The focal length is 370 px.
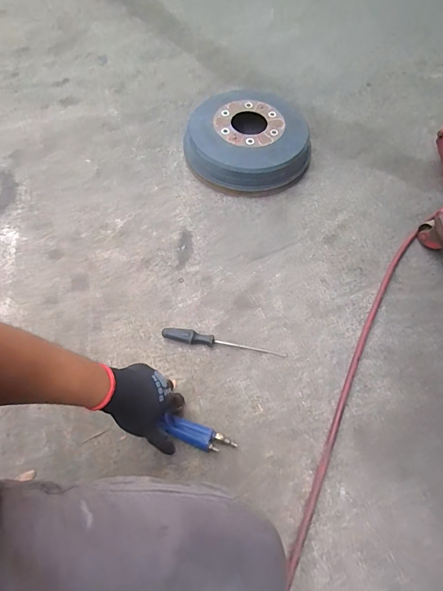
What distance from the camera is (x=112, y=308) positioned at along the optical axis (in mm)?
767

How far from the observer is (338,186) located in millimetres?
930

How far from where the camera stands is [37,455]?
64.3 centimetres

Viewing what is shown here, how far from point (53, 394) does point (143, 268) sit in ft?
1.362

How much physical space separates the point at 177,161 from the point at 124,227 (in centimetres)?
24.6

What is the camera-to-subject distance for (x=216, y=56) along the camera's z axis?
117.0 centimetres

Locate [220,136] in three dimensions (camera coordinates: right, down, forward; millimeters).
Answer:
(-1, -396, 902)

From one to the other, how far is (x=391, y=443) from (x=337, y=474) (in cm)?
11.4

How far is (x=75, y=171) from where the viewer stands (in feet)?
3.130

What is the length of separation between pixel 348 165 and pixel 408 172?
0.155 m

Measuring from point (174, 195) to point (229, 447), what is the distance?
23.41 inches

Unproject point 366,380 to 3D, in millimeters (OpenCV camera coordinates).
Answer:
(276, 160, 697)

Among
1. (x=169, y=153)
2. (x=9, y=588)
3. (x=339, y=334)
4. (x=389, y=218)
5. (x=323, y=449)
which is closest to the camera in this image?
(x=9, y=588)

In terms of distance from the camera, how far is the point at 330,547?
1.899 ft

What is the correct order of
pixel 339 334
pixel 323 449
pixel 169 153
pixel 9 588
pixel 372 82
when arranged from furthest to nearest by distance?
pixel 372 82
pixel 169 153
pixel 339 334
pixel 323 449
pixel 9 588

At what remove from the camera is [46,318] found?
0.761 m

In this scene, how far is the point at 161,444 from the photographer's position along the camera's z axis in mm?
558

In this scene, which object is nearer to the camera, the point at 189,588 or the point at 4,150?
the point at 189,588

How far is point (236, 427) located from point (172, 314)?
25.3 centimetres

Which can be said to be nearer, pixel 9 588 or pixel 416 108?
pixel 9 588

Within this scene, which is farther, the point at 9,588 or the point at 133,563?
the point at 133,563

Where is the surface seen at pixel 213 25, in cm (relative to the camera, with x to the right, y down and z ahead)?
(-2.8, -93.7, 124.6)

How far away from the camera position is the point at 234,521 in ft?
1.344
